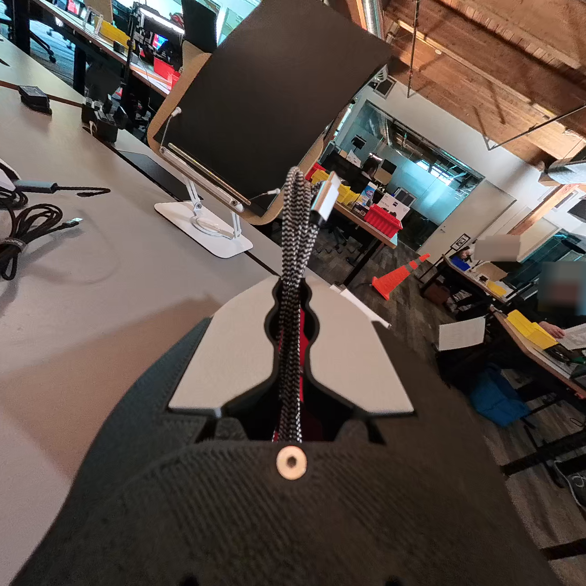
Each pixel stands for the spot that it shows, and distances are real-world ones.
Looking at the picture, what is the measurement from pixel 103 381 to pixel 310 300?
29.5 cm

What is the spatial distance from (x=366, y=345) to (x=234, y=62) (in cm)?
66.6

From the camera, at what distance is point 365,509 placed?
0.04 metres

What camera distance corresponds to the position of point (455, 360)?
2.30 metres

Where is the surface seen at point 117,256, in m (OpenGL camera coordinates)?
(-0.303, 0.063, -0.424)

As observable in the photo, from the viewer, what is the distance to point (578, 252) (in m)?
4.63

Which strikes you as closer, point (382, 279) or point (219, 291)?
point (219, 291)

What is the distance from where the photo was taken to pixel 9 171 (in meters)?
0.32

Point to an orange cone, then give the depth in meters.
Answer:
(399,274), 3.014 meters

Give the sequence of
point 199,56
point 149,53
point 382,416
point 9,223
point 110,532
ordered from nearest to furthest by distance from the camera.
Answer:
point 110,532 → point 382,416 → point 9,223 → point 199,56 → point 149,53

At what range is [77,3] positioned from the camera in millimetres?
3545

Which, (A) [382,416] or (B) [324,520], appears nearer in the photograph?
(B) [324,520]

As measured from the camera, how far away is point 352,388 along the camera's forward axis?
0.07 metres

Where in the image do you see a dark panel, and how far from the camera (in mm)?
(269, 104), 499 mm

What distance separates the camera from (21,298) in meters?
0.30

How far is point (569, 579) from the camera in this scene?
1.33m

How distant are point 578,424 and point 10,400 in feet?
16.47

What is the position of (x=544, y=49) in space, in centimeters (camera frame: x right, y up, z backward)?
(293.3, 284.4, -286.9)

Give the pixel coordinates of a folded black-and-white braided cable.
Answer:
(296, 228)

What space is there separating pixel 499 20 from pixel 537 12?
0.34 metres
